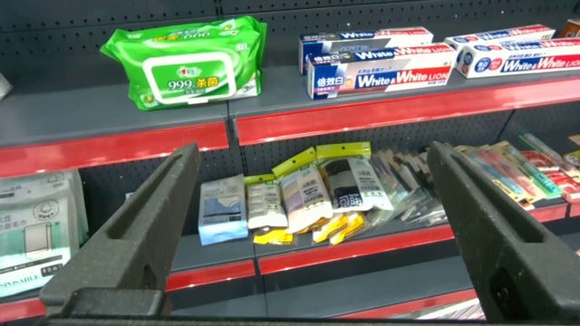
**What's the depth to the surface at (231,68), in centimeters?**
40.3 centimeters

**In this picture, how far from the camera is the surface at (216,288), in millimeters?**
927 millimeters

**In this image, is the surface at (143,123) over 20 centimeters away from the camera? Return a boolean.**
True

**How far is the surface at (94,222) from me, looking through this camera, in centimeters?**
76.4 centimeters

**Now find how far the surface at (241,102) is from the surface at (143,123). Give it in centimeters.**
14.0 centimeters

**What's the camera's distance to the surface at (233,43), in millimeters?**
386 millimeters

